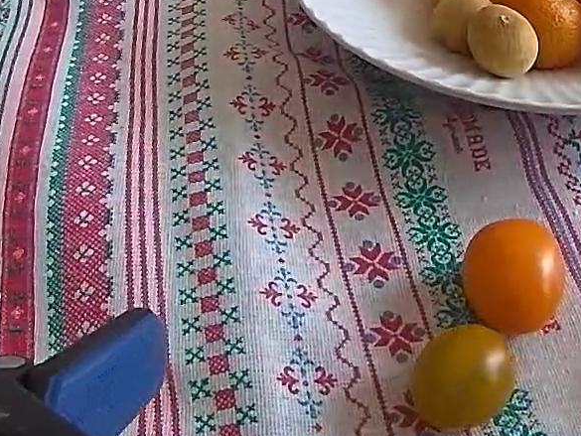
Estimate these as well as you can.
Prompt: After flipping this image so left swaps with right, is the patterned cloth at <27, 165> on the left or right?
Response: Right.

Prompt: If this picture were projected onto a screen, which side would the greenish tomato at <462, 374> be on for the audience in front: right or left?
Response: Right.

Prompt: Reading the photo as a north-up map, which of the greenish tomato at <462, 374> or the larger orange tomato at <513, 275> would you reach first when walking in from its northern edge?
Response: The larger orange tomato.

Prompt: Would the left arm have the shorter reach to the larger orange tomato at <513, 275>, if arms stood at the photo's left and right edges?
Response: No.

